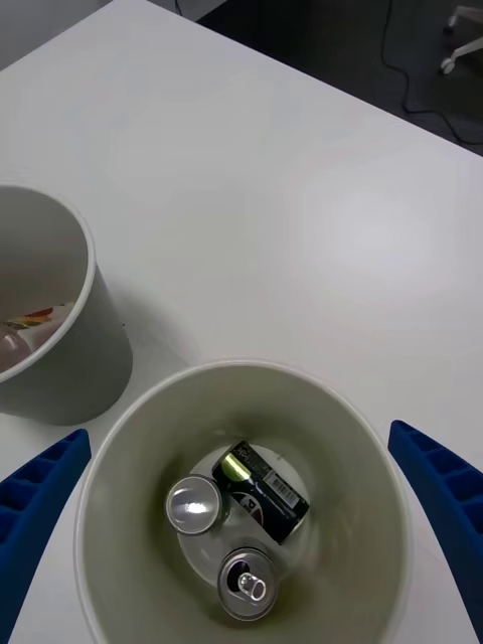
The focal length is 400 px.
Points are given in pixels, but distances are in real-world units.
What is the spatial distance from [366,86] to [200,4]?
1.055 m

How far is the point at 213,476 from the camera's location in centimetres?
44.7

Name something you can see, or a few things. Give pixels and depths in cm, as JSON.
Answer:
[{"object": "can", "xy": [248, 584], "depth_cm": 33.2}, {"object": "barcode label", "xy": [282, 489], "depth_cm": 41.9}]

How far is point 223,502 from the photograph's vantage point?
37.3cm

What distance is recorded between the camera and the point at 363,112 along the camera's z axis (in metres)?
0.751

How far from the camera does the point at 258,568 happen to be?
338mm

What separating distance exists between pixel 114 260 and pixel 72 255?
0.623 feet

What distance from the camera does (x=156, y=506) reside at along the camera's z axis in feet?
1.239

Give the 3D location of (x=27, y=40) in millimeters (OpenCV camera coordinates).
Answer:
(-680, -923, 1269)

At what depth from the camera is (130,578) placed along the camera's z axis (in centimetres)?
28.2

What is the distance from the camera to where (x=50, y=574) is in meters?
0.424

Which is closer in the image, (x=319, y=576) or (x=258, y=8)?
(x=319, y=576)

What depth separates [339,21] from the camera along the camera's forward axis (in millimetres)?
2377

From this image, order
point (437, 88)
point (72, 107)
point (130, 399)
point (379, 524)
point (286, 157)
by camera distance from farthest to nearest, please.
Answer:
point (437, 88), point (72, 107), point (286, 157), point (130, 399), point (379, 524)

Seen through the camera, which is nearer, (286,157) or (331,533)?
(331,533)

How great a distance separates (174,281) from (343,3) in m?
2.847

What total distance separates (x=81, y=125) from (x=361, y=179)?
1.728 feet

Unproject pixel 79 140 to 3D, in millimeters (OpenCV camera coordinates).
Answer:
(-289, -340, 721)
